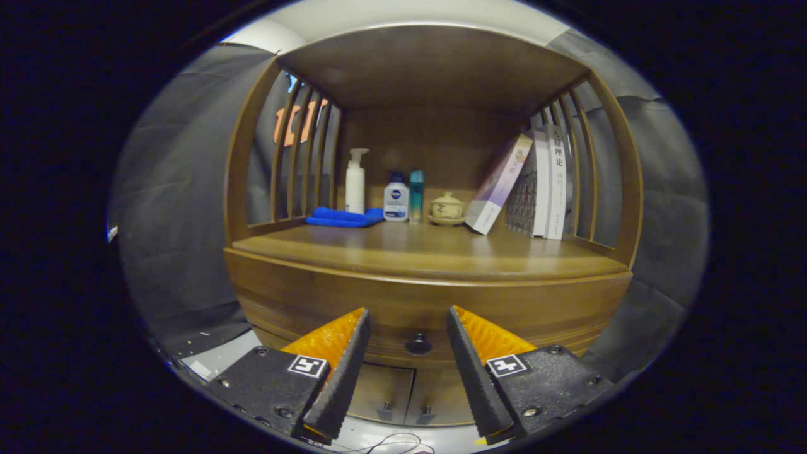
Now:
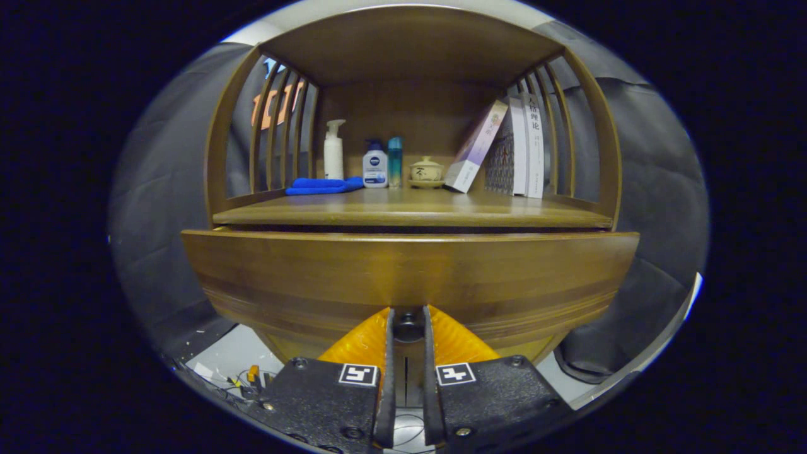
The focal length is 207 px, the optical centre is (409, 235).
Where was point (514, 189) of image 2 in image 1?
[534, 231]
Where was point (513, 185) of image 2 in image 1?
[533, 227]
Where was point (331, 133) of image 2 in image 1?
[354, 162]
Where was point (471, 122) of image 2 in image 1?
[494, 155]
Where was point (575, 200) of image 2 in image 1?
[594, 245]
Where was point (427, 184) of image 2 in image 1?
[447, 222]
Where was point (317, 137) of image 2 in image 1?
[340, 162]
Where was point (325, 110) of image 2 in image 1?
[348, 134]
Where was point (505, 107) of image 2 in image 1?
[530, 142]
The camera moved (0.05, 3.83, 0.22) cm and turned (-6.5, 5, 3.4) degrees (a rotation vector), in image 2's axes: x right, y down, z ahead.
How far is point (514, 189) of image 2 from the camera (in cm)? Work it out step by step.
Match in image 1: (534, 231)
Lens distortion: too large to triangulate
Estimated depth ≈ 34.8 cm
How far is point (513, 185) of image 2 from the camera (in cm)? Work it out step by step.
Match in image 1: (533, 227)
Lens distortion: too large to triangulate
Estimated depth ≈ 34.8 cm
